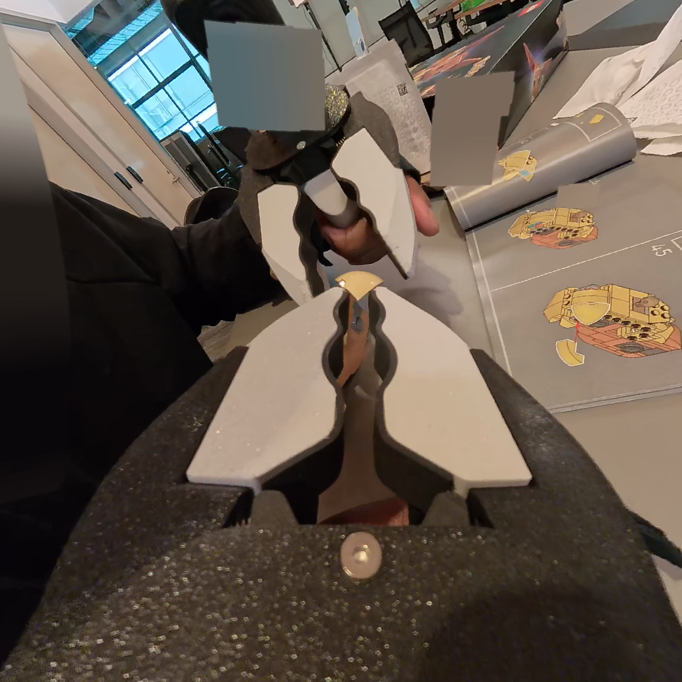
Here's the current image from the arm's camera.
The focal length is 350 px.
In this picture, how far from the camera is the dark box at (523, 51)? 36.3 cm
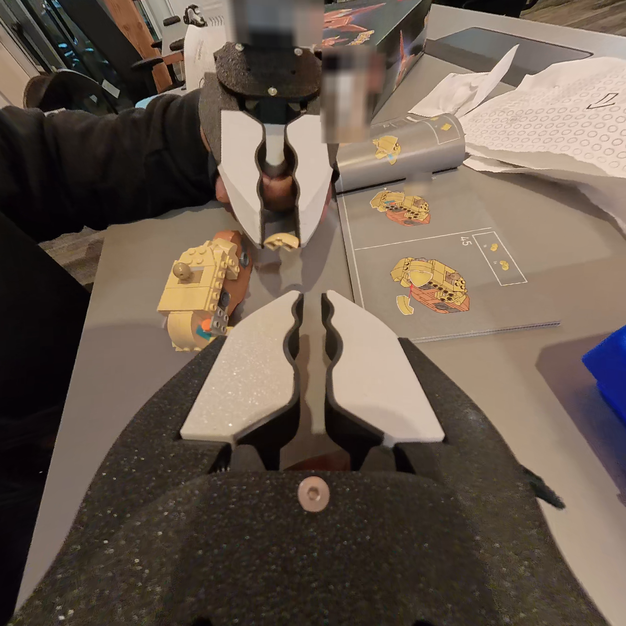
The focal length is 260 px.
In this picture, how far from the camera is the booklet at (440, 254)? 21.4 cm
